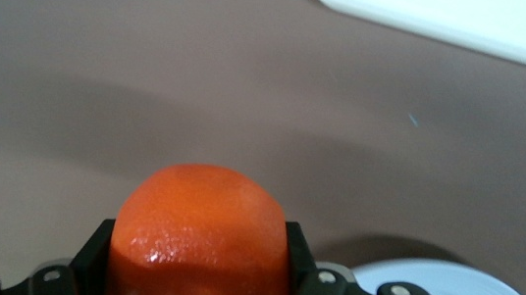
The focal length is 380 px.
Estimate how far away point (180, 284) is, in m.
0.12
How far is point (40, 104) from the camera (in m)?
0.29
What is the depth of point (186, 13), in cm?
26.4
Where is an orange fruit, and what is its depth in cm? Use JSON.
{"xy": [198, 260], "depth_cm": 11.7}
